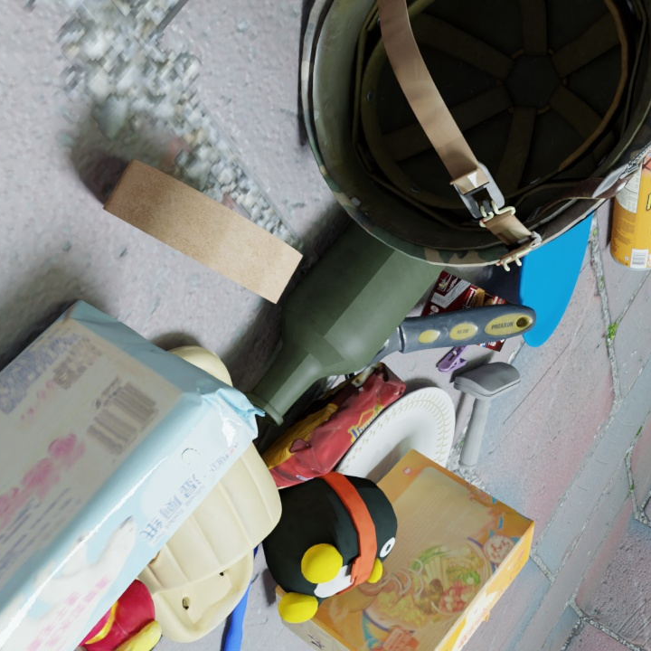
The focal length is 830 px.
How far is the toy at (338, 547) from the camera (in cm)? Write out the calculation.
Opposite edges: (310, 479), (310, 618)
True span ≈ 11.1 cm
Span in the image = 618 − 479 = 139 px
Depth = focal length × true span ÷ span in the image = 830 × 11.1 ÷ 139 = 66.3 cm
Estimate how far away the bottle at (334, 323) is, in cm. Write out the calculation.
Opposite edges: (396, 250), (266, 416)
True span ≈ 14.5 cm
Span in the image = √((396 − 266)² + (416 − 250)²) = 211 px
Depth = focal length × true span ÷ span in the image = 830 × 14.5 ÷ 211 = 57.0 cm
